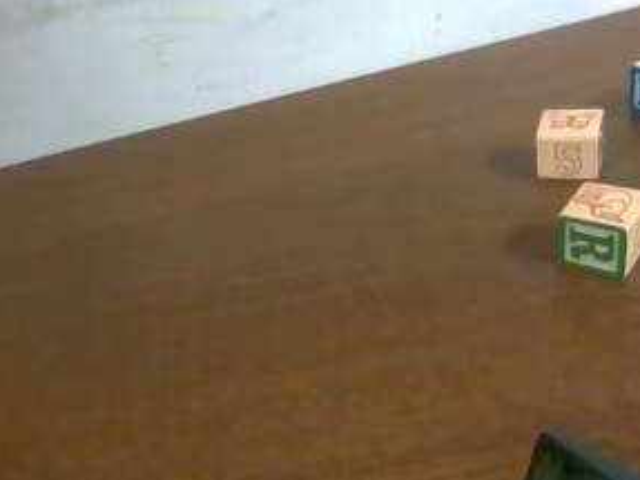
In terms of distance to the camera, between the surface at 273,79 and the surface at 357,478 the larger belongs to the surface at 273,79.
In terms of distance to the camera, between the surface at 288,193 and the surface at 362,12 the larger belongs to the surface at 362,12.
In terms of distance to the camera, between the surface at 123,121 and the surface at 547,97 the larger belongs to the surface at 123,121.
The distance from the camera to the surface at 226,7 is 0.575 m.
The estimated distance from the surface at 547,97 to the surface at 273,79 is 0.215 m.
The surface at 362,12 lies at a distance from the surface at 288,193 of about 0.200 m.
